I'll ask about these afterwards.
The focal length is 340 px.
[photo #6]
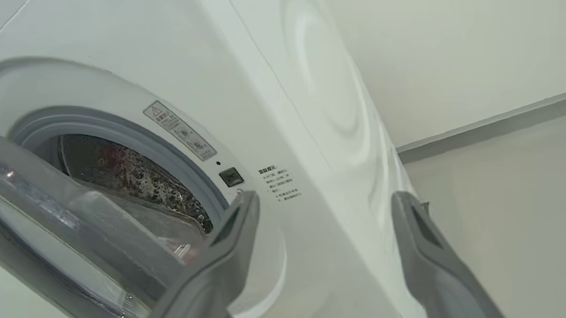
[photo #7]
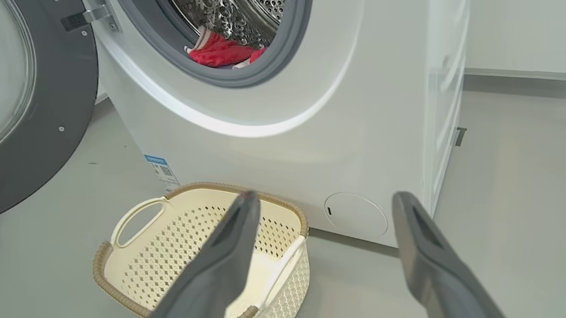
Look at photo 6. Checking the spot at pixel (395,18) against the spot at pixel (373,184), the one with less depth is the spot at pixel (373,184).
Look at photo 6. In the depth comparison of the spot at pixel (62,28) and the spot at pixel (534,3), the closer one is the spot at pixel (62,28).
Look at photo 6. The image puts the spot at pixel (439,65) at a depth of 0.82 meters.
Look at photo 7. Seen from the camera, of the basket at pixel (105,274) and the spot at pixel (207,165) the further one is the spot at pixel (207,165).
